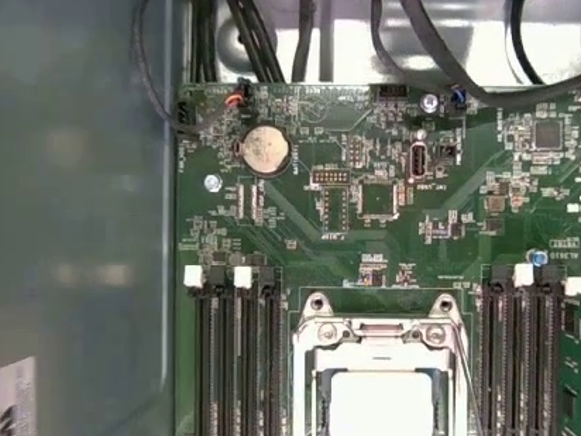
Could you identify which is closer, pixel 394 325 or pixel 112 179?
pixel 112 179

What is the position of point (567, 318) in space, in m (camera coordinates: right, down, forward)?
(0.113, 0.041, 0.216)

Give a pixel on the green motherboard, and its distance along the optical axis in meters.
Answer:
(468, 201), 0.238 meters

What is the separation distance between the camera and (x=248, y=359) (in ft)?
0.801

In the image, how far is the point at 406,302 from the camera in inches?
9.38

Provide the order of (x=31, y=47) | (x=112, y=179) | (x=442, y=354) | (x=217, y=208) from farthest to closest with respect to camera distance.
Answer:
(x=217, y=208), (x=442, y=354), (x=112, y=179), (x=31, y=47)

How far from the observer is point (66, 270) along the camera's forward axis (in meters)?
0.167

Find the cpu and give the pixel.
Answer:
(387, 415)

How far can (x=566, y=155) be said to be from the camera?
233mm

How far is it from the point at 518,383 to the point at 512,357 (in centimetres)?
1.1

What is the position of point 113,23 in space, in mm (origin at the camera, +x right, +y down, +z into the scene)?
(-58, -65, 197)

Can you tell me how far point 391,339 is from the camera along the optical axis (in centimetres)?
23.3

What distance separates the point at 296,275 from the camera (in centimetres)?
24.5

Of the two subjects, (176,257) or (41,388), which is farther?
(176,257)

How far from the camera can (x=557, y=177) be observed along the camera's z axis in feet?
0.765

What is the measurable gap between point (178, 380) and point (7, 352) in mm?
118

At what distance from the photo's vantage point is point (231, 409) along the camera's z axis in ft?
0.801

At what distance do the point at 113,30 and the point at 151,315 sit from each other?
0.108 meters

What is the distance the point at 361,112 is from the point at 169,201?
92 mm
